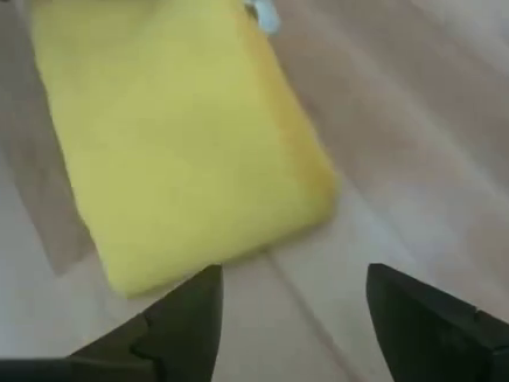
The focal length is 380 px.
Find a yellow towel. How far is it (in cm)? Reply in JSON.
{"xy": [200, 165], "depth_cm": 14.8}
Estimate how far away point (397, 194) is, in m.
0.15
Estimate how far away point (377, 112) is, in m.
0.17
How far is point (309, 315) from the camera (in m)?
0.15
